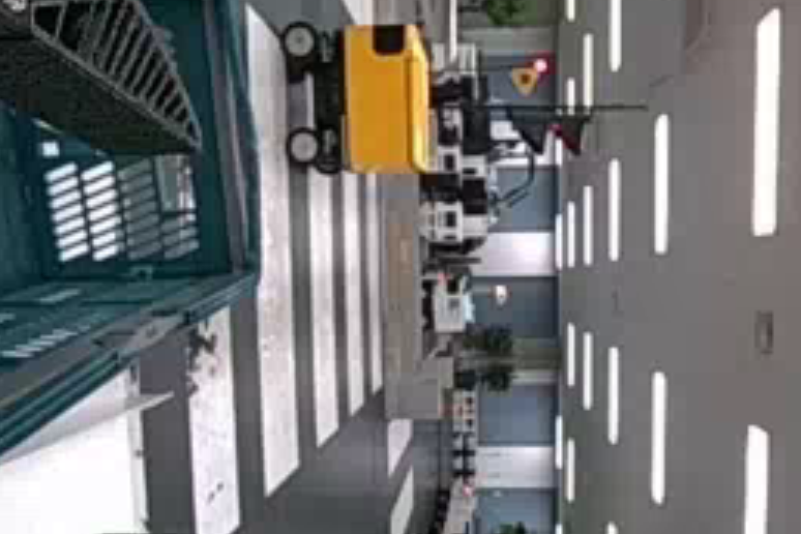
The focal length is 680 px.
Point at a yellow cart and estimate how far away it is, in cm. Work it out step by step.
Location: (361, 60)
Edge pixels: (355, 29), (355, 169)
Size in pixels = 169 - 29 = 140 px
Real size: about 68.8 cm
Distance from the camera = focal length * real size / size in pixels = 680 * 68.8 / 140 = 334.2 cm
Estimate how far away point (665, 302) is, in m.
6.139
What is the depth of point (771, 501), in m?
3.871
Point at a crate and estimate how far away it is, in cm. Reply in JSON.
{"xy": [72, 246], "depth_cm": 46.5}
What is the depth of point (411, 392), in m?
6.764
